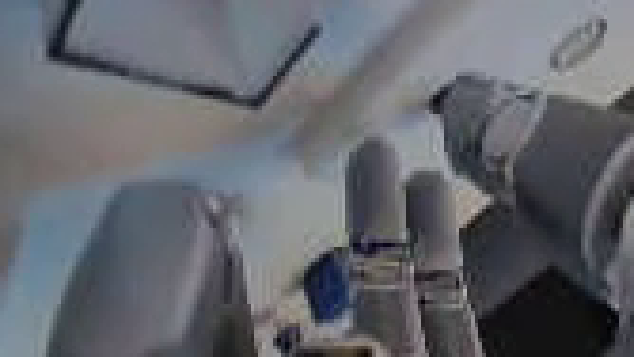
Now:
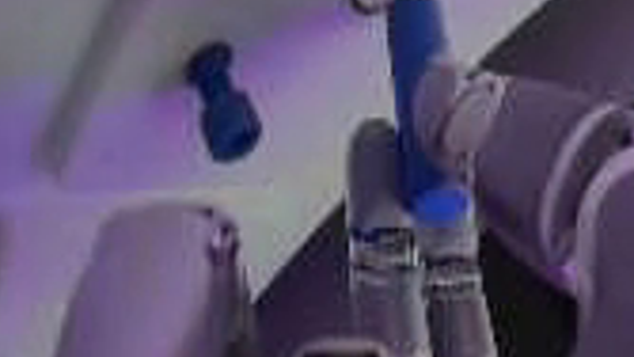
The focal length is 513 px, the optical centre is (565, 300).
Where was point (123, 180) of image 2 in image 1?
[346, 176]
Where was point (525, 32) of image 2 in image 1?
out of view
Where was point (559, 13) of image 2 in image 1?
out of view
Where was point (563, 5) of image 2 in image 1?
out of view
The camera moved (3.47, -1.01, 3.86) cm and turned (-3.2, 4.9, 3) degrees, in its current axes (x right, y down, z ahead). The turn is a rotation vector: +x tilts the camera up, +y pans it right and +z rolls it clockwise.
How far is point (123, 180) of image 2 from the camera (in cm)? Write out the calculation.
Match in image 1: (346, 176)
Lens distortion: too large to triangulate
Estimated depth ≈ 10.6 cm
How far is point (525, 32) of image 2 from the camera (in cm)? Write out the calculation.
Match in image 1: out of view, so can't triangulate
Estimated depth ≈ 23.9 cm
